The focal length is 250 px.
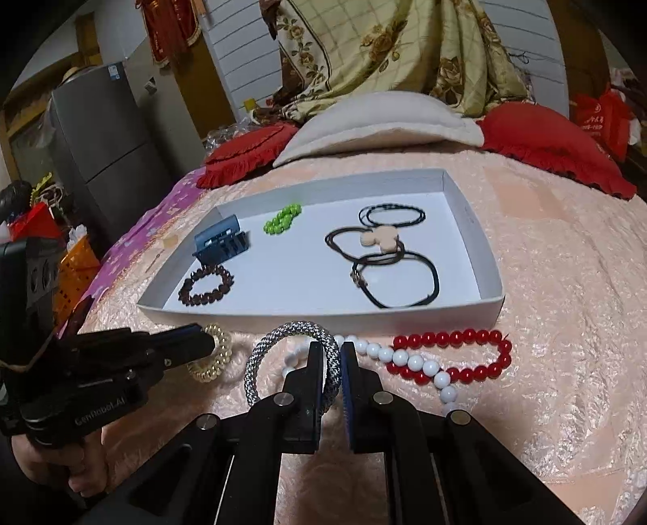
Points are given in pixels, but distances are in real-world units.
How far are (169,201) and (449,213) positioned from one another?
825 millimetres

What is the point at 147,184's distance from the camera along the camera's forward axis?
3.770ft

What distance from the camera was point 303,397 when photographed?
0.264 ft

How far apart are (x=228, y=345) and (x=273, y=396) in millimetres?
94

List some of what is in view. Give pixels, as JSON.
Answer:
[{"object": "grey fridge", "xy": [104, 154]}, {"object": "silver braided bangle", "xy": [282, 335]}, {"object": "orange basket", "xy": [75, 270]}]

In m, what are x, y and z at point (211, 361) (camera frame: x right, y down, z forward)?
(-0.077, 0.051, 0.152)

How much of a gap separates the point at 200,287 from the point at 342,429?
219mm

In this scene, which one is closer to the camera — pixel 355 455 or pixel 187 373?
pixel 355 455

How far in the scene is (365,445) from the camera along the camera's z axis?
0.213 feet

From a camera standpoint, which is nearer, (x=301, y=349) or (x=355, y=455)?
(x=355, y=455)

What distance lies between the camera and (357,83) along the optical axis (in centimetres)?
73.7

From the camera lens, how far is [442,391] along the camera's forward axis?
11.5 cm

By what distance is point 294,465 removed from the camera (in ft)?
0.37

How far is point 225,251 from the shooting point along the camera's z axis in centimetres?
27.3

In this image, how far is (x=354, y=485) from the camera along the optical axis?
0.320 ft

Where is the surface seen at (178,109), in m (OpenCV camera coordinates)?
(-0.982, -1.188, 1.129)

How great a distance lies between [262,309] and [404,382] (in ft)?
0.42

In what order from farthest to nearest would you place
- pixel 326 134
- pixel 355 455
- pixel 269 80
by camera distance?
pixel 269 80
pixel 326 134
pixel 355 455
